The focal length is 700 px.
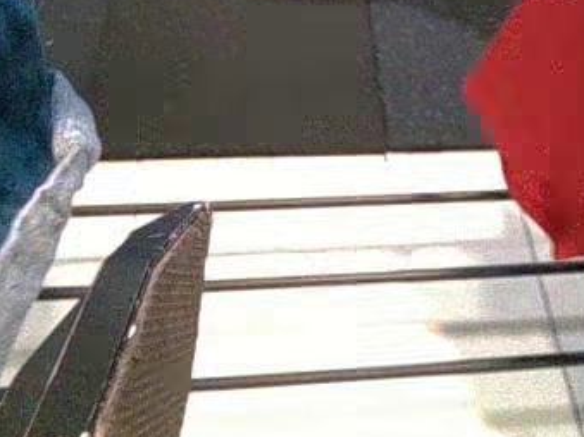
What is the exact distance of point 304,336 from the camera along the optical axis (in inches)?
36.72

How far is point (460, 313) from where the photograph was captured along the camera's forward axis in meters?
0.94

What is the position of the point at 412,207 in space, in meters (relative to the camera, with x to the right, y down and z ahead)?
(0.178, -0.017, 1.019)

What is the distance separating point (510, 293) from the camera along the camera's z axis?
0.95 m

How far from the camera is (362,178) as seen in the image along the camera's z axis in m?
1.05

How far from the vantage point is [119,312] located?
8.4 cm

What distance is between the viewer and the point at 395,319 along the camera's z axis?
3.069ft

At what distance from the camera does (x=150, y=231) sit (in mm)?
98

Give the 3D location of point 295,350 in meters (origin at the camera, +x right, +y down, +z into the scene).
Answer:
(0.007, 0.166, 0.924)

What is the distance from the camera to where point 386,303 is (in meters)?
0.95

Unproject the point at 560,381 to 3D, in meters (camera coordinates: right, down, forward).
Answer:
(0.347, 0.209, 0.900)

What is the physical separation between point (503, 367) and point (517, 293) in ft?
0.36

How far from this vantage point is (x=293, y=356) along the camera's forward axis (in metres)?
0.92
